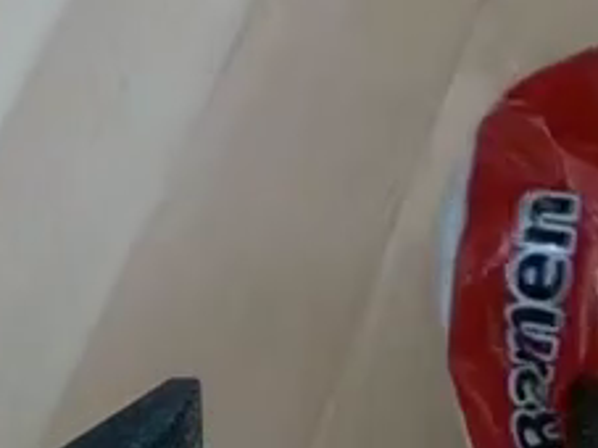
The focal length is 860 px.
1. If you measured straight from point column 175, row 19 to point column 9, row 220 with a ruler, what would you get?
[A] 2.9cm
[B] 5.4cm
B
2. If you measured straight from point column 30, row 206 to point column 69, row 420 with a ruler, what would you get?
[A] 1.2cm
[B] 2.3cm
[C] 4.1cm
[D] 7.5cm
C
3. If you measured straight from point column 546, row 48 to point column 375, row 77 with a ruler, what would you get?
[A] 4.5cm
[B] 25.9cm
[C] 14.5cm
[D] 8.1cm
A
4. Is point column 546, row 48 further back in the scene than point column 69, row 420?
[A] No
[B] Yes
B
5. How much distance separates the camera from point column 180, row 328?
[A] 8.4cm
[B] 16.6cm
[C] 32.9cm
B
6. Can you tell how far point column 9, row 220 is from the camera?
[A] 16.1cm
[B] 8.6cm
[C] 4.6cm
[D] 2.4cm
A
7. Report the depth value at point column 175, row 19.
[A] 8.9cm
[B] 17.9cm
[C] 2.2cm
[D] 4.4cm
B
